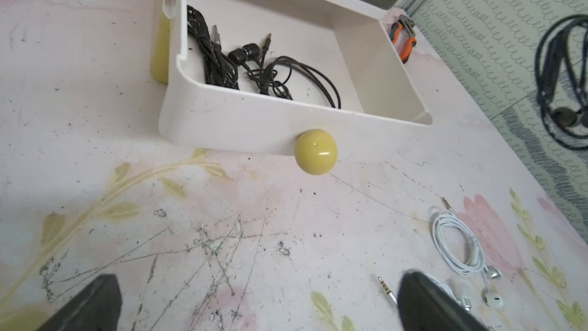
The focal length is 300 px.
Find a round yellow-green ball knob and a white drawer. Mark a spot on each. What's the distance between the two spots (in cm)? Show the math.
Round yellow-green ball knob: pixel (316, 152), depth: about 19.0 cm
White drawer: pixel (216, 117), depth: about 17.2 cm
Difference across the image: about 6.5 cm
Depth difference = 19.0 - 17.2 = 1.8 cm
Distance = sqrt(difference across the image^2 + depth difference^2) = sqrt(6.5^2 + 1.8^2) = 6.7 cm
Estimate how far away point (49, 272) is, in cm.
18.9
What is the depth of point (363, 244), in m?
0.30
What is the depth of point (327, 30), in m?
0.35
